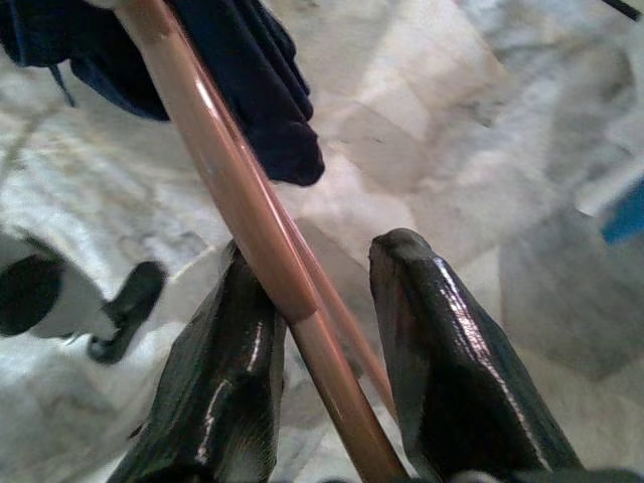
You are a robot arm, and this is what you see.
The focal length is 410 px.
From the camera, how far is the spot at (490, 159)? [centimetres] Round it.
Answer:
83 centimetres
Using depth, how far is the spot at (490, 159) from the spot at (357, 221)? [centimetres] Round it.
Answer:
30 centimetres
What's the distance from my viewpoint to the spot at (619, 144)? [centimetres] Round it.
Answer:
84 centimetres
Compute the depth of the spot at (486, 115) in camera coordinates. [centimetres] Round it.
Answer:
85 centimetres
distance from the spot at (486, 115) to the spot at (62, 355)? [centimetres] Round it.
Answer:
93 centimetres
